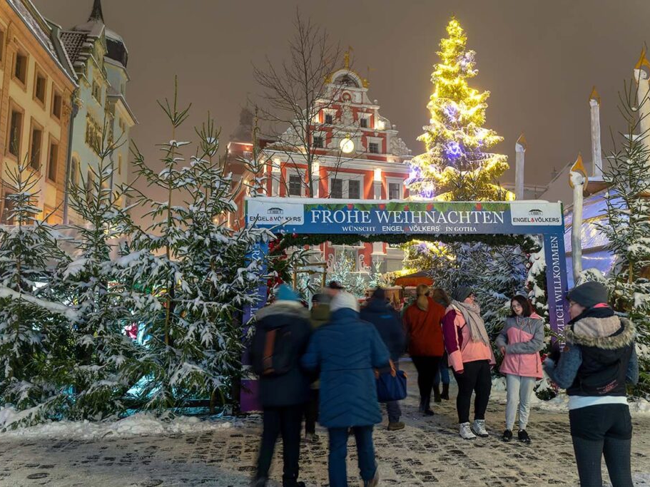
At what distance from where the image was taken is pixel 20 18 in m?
23.1

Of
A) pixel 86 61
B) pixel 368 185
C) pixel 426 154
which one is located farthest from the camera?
pixel 368 185

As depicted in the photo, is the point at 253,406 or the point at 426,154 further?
the point at 426,154

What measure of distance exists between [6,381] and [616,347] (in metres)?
7.95

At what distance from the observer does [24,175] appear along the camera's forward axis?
22.4 m

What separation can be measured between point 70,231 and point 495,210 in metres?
9.56

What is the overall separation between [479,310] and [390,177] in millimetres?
38926

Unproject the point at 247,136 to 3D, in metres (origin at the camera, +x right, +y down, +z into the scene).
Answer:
(-8.51, -11.84, 60.03)

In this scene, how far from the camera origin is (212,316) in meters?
8.46

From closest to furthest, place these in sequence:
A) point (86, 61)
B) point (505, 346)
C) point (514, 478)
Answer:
point (514, 478) → point (505, 346) → point (86, 61)

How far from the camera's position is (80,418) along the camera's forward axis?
7.87 m

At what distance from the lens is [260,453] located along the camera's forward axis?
4.84 meters

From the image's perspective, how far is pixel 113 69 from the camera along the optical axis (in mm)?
41478

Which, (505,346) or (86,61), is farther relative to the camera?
(86,61)

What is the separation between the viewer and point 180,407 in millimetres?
8423

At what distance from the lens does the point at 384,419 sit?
8.27 metres

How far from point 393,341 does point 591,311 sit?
11.7 feet

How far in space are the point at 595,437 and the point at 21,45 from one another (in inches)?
1069

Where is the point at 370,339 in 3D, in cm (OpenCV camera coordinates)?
(39, 81, 456)

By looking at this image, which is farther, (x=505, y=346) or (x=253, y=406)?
(x=253, y=406)

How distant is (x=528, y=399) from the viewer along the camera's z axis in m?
6.74

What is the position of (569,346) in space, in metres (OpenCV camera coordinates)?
(1.74, 0.74, 3.84)

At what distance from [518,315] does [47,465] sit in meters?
5.75
